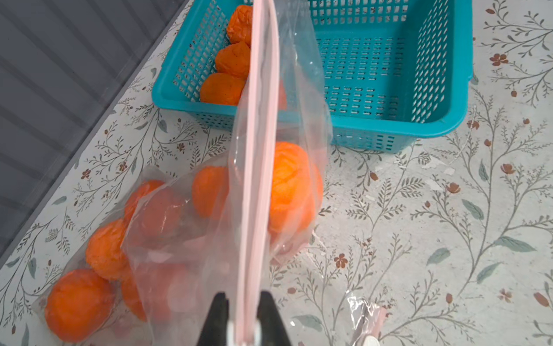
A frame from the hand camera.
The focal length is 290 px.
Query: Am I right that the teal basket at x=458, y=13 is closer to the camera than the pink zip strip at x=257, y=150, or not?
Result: Nope
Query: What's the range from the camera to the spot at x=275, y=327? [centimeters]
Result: ~8.2 centimeters
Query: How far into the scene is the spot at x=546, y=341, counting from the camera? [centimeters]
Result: ~29.3 centimeters
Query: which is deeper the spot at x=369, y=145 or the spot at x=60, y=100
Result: The spot at x=60, y=100
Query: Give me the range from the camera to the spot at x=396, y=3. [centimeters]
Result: ~42.1 centimeters
